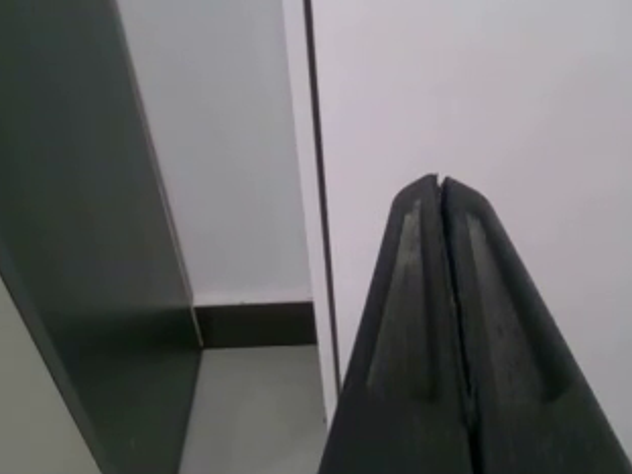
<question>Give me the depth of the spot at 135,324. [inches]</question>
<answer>25</answer>
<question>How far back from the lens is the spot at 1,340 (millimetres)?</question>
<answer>457</answer>
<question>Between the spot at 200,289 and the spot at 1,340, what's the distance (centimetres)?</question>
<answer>36</answer>
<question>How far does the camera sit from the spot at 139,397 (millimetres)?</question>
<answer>632</answer>
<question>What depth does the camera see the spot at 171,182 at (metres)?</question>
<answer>0.71</answer>
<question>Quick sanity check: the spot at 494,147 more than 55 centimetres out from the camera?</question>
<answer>Nope</answer>
